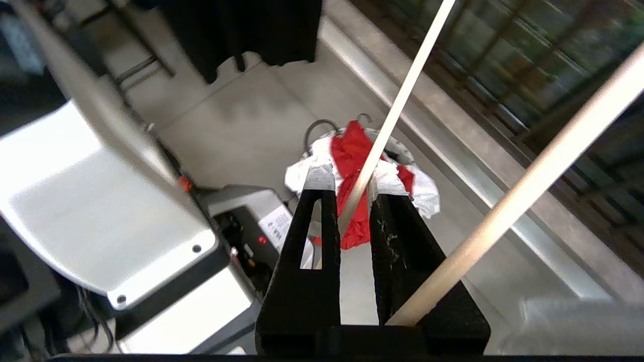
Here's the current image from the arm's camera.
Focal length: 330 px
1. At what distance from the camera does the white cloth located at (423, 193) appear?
949 millimeters
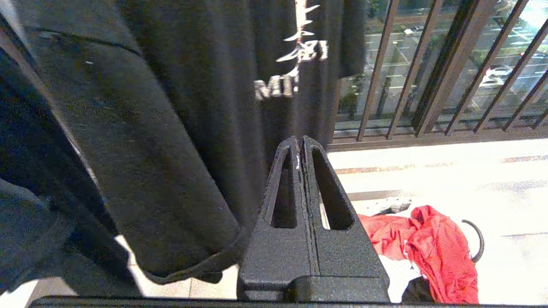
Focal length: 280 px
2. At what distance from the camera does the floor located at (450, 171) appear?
1242 millimeters
